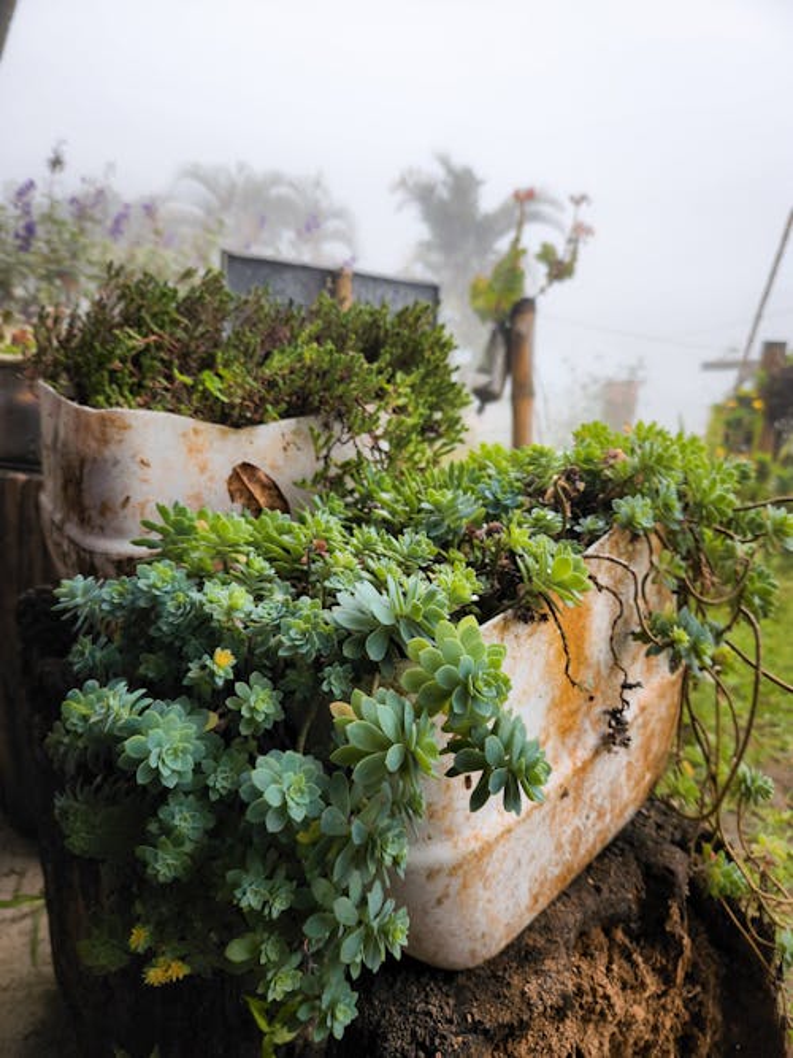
Operator: How far should the jaws open to grab the wooden post at x=522, y=370?
Robot: Probably around 0.06m.
